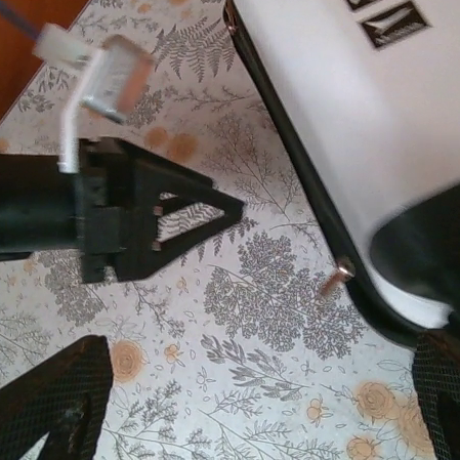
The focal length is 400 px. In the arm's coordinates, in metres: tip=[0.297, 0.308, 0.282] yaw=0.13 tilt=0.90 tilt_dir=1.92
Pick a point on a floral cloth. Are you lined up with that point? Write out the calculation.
Floral cloth: pixel (238, 367)
Where the gripper would land if lowered vertically: (346, 375)
Gap right in the picture ≈ -0.096 m
Gap up in the picture ≈ 0.008 m
Picture right, in the arm's axes = (cos(yaw), sin(yaw)) = (cos(0.13), sin(0.13)) = (0.992, 0.130)
Picture up, in the arm's axes = (-sin(yaw), cos(yaw)) = (-0.130, 0.992)
Move = gap right · picture right + gap up · picture up = -0.096 · (0.992, 0.130) + 0.008 · (-0.130, 0.992) = (-0.096, -0.005) m
Goal = tip + move = (0.297, 0.308) + (-0.096, -0.005) = (0.201, 0.303) m
Length of the move = √((-0.096)² + (-0.005)²) = 0.096 m
Lined up (within 0.02 m)? 0.096 ≥ 0.02, so no
